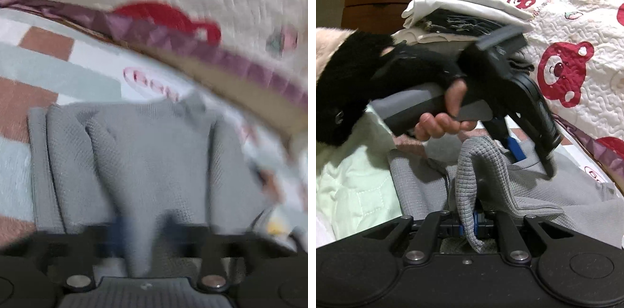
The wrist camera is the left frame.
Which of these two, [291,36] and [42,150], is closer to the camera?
[42,150]

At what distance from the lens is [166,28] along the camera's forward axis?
13.36 inches

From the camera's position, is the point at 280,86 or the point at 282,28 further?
the point at 280,86

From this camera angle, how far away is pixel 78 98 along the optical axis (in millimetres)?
223

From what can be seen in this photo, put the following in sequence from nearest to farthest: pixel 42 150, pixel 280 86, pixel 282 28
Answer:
pixel 42 150
pixel 282 28
pixel 280 86

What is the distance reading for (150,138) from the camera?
206 mm

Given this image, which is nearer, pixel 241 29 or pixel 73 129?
pixel 73 129

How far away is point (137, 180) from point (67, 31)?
255 mm

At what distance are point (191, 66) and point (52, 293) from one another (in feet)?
1.382

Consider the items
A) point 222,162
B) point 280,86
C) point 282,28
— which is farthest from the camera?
point 280,86

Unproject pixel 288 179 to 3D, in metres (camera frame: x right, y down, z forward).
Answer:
(0.314, 0.056, 0.471)

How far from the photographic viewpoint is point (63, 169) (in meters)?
0.150

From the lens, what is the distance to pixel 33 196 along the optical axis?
140 millimetres

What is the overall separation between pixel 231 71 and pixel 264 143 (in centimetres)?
18.7

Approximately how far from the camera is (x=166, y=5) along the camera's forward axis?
30.6 cm

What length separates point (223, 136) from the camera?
0.803 feet

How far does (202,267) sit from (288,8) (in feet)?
1.496

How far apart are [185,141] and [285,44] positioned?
34.8 cm

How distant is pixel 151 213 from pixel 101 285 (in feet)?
0.333

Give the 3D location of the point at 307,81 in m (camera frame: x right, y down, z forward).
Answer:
(0.364, -0.173, 0.437)

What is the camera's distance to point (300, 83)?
0.440 m

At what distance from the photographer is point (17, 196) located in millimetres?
134

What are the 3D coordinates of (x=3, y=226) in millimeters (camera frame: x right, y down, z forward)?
(-94, 45, 117)
